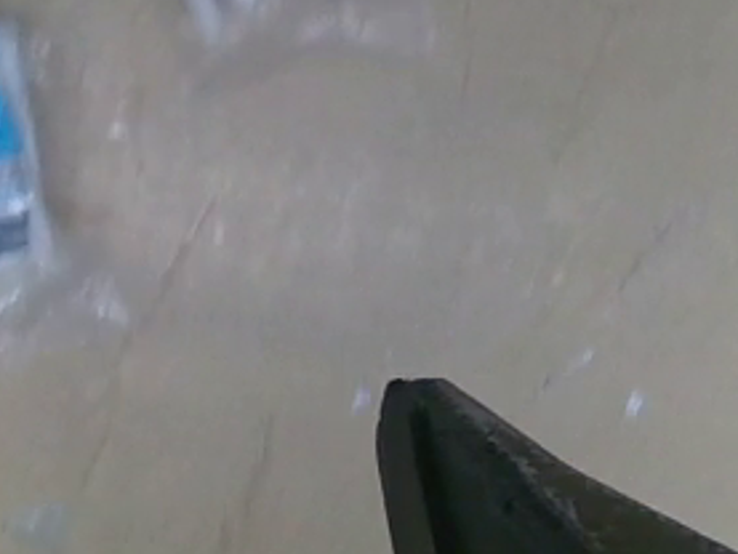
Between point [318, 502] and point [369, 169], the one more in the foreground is point [369, 169].
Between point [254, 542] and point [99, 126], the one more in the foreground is point [99, 126].
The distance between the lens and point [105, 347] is ten inches.
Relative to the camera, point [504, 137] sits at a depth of ten inches.
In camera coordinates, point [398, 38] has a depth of nine inches.
